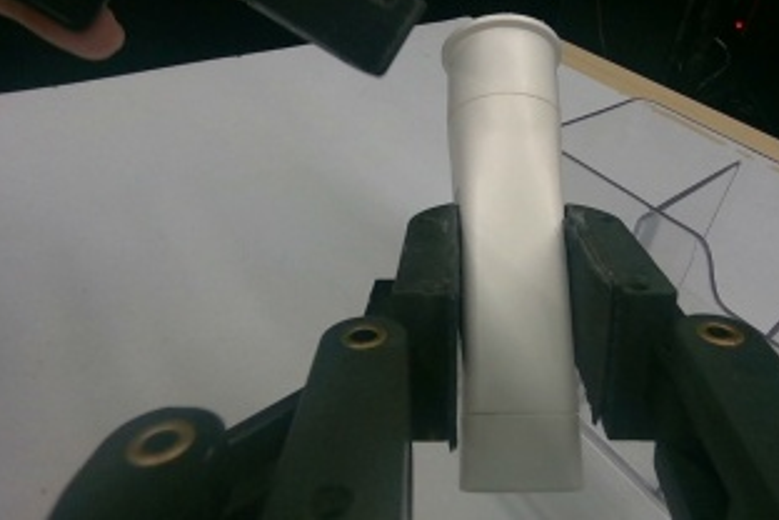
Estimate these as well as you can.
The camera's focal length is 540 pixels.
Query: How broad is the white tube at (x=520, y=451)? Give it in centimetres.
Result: 1.5 cm.
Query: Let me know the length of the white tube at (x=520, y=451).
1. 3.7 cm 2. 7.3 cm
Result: 2
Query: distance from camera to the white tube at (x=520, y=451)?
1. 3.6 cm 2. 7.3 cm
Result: 2
